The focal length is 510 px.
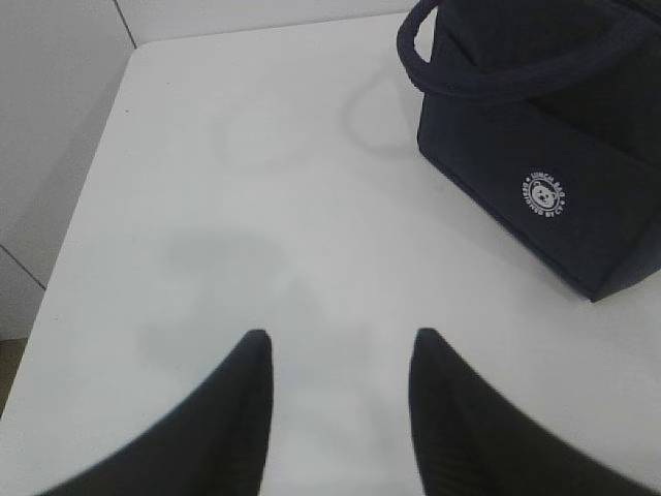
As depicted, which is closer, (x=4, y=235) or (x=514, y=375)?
(x=514, y=375)

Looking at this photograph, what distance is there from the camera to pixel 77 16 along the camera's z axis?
609 mm

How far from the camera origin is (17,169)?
2.533ft

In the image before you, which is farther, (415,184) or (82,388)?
(415,184)

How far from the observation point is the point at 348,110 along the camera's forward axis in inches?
20.90

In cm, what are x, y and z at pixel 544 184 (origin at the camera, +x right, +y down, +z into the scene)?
(14.7, -3.2, 35.2)

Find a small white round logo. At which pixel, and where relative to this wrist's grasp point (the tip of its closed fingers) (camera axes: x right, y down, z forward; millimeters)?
(546, 195), offset (147, -60, 235)

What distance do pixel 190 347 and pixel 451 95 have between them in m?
0.262

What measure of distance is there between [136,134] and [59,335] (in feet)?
0.764

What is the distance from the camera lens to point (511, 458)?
0.226ft

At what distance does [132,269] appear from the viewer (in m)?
0.443

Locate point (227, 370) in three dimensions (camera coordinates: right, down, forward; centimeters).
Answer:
(-1.9, 2.6, 9.6)

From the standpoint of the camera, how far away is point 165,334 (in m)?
0.401

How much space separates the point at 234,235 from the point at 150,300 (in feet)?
0.290

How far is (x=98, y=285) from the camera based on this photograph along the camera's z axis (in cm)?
43.7

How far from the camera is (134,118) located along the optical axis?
568mm

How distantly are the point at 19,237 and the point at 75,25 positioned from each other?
1.451 feet
